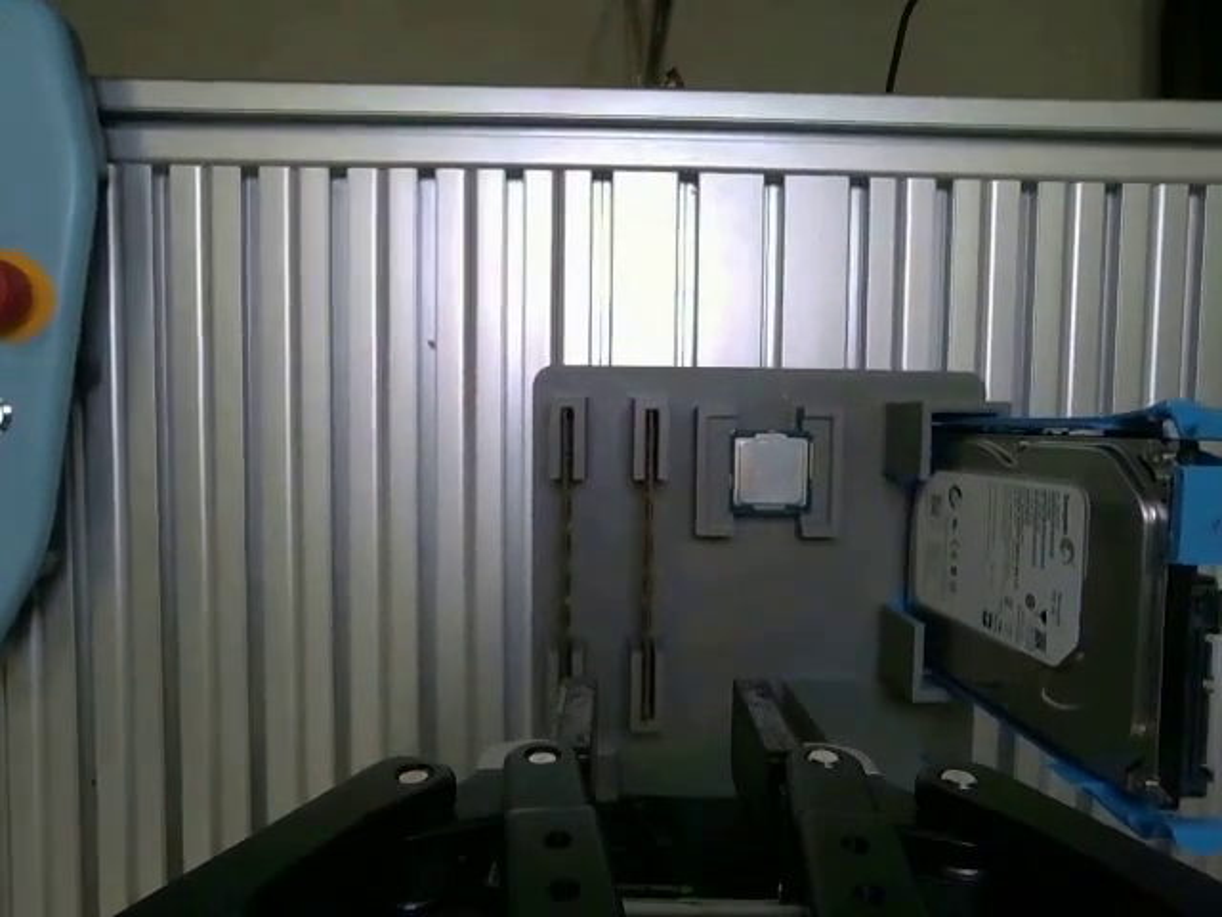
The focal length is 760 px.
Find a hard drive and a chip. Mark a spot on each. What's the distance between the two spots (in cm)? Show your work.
Hard drive: pixel (1041, 595), depth: about 24.4 cm
Chip: pixel (768, 472), depth: about 33.0 cm
Offset across the image: about 8.2 cm
Depth offset = 33.0 - 24.4 = 8.6 cm
Total distance = sqrt(offset across the image^2 + depth offset^2) = sqrt(8.2^2 + 8.6^2) = 11.9 cm
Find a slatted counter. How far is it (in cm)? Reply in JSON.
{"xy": [289, 480], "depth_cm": 34.6}
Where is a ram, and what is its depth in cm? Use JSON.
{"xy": [648, 575], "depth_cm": 33.9}
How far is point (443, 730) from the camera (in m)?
0.35
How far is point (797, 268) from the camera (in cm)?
34.5
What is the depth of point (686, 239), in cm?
34.4
